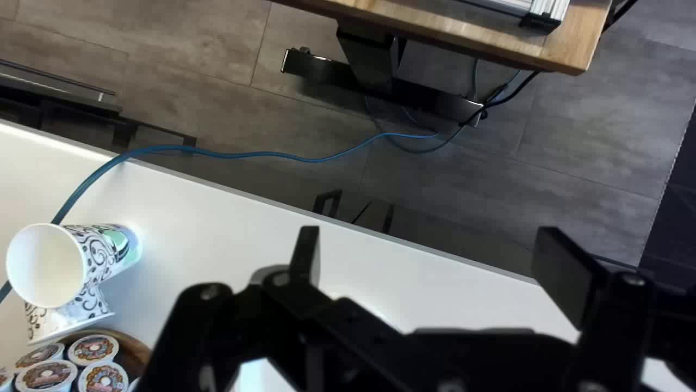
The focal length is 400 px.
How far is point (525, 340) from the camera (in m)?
0.094
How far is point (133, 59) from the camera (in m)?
1.497
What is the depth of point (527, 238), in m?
1.389
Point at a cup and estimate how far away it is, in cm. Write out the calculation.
Position in the image: (63, 257)
Opposite edges: (73, 299), (74, 225)
Span in the image = sqrt((74 - 73)^2 + (299 - 225)^2) = 74 px
Real span ≈ 7.6 cm
Depth = focal length * real span / span in the image = 400 * 7.6 / 74 = 41.1 cm
